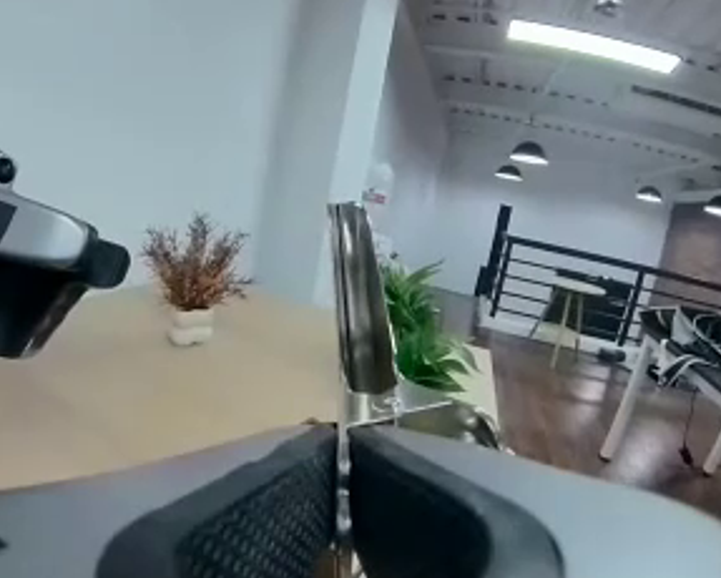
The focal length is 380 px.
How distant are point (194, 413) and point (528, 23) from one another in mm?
2589

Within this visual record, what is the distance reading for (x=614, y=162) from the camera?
4.486 m

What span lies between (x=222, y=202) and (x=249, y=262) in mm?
388

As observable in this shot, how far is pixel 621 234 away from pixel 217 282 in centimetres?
561.1

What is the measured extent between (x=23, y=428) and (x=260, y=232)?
1.354 metres

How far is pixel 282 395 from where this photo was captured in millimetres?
676

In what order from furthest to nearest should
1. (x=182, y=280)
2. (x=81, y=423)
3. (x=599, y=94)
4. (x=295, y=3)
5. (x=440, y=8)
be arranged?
(x=599, y=94) → (x=440, y=8) → (x=295, y=3) → (x=182, y=280) → (x=81, y=423)

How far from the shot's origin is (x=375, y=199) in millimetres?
2467

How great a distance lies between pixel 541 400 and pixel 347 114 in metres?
2.187

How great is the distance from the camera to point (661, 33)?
2.241 metres

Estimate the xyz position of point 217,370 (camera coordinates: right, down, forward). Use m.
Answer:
(-0.274, 0.162, 0.707)

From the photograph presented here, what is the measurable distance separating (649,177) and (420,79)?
3.582m

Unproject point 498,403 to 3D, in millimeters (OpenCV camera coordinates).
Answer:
(867, 732, 2325)

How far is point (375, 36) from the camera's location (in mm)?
1661

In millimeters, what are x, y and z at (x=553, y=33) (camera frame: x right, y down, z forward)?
(1230, -1548, 1905)

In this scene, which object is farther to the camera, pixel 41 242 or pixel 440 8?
pixel 440 8

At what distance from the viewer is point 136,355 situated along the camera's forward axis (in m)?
0.674

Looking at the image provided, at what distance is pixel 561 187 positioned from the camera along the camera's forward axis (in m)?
4.690

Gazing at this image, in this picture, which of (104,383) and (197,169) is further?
(197,169)

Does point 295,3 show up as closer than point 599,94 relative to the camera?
Yes

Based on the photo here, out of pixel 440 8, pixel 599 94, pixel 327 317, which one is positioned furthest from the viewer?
pixel 599 94

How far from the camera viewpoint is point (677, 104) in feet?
9.400

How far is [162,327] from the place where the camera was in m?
0.814
